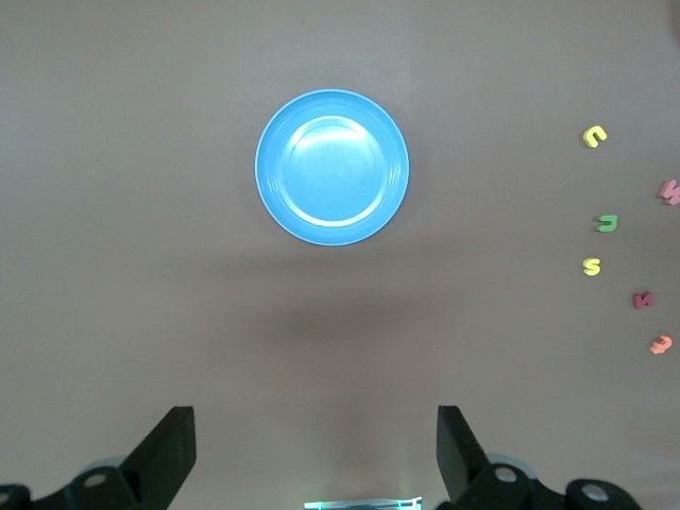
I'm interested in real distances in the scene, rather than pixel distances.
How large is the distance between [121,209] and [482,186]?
0.492m

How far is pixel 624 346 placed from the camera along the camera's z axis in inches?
24.15

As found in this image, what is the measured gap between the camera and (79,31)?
1.666 ft

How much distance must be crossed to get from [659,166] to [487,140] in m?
0.241

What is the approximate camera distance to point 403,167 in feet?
1.744

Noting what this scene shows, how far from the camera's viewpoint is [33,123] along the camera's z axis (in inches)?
20.89

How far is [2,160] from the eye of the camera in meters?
0.540

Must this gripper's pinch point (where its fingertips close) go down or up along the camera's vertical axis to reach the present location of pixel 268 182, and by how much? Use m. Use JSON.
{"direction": "up", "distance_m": 0.163}

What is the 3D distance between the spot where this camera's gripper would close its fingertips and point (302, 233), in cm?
40.0

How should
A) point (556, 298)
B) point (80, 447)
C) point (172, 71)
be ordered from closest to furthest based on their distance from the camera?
point (172, 71)
point (556, 298)
point (80, 447)

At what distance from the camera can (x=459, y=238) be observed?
573 millimetres

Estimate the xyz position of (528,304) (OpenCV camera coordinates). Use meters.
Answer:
(0.269, 0.065, 0.596)

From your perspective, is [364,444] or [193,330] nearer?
[193,330]

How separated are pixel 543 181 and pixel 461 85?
0.171 metres

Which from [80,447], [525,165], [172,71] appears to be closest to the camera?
[172,71]

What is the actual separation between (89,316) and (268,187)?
0.324 meters

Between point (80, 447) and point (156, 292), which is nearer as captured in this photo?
point (156, 292)

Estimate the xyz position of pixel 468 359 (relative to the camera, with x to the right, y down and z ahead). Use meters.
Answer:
(0.186, 0.149, 0.613)

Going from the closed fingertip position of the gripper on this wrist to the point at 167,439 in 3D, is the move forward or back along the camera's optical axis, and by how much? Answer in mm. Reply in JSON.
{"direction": "back", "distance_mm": 37}

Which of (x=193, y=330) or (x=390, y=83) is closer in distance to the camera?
(x=390, y=83)

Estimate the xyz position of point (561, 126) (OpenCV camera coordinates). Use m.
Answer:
(0.290, -0.176, 0.543)

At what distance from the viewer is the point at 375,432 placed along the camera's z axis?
25.02 inches

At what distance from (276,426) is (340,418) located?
0.325 ft

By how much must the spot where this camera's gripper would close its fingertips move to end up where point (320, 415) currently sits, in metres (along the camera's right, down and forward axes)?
(-0.025, 0.177, 0.463)

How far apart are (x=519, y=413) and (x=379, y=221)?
37.6 cm

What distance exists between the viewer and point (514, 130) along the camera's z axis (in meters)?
0.543

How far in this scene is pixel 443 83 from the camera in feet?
1.736
